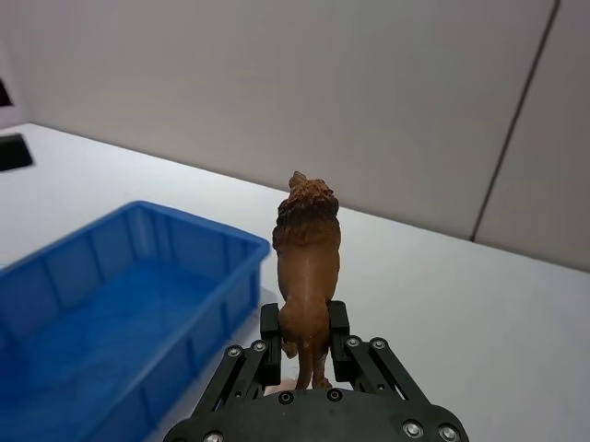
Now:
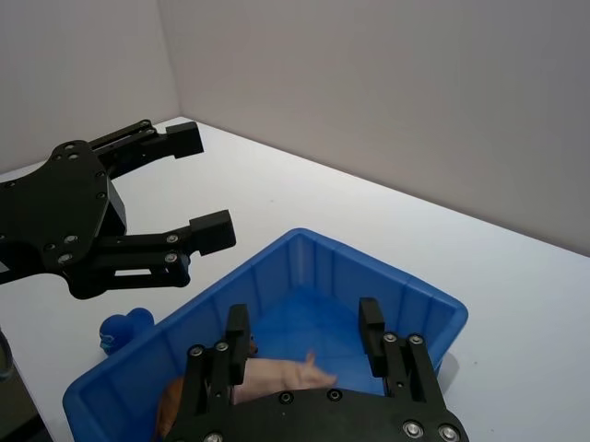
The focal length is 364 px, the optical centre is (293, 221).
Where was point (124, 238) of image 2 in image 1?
moved
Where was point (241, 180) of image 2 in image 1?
[94, 179]
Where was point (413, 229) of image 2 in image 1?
[253, 207]
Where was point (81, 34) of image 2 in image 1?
out of view
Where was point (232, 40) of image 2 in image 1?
[77, 46]
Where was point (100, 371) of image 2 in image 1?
out of view
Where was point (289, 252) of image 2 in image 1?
[129, 224]
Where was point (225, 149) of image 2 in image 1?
[78, 154]
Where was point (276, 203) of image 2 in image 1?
[128, 196]
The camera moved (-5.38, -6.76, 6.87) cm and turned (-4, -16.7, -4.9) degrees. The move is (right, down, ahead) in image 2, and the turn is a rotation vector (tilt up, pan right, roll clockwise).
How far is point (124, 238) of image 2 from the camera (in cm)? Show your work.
Match in image 1: it moved, so can't triangulate
Estimated depth: about 15.9 cm
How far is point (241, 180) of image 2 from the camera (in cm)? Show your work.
Match in image 1: (94, 179)
Lens distortion: small
With the camera's turn undone = (94, 179) rotated by (4, 16.7, 4.9) degrees = (219, 147)
Disparity in y = 147 - 180 = -33 px
Pixels from centre = 147 - 221 = -74 px
Depth = (focal length * move down - pixels from centre * move ahead) / disparity = (364 * (-6.76) - (-74) * 6.87) / (-33) = (-2460.64 - (-508.38)) / (-33) = -1952.26 / (-33) = 59.2 cm
